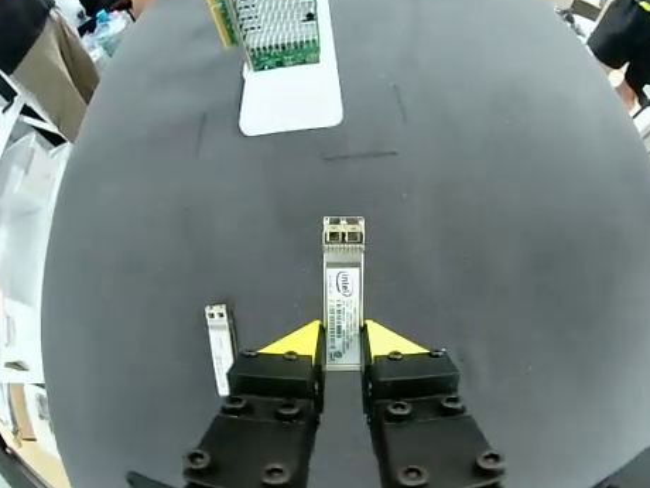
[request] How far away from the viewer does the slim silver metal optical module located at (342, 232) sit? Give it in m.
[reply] Approx. 0.107m
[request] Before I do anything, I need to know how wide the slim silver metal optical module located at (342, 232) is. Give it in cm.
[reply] Approx. 1.4cm
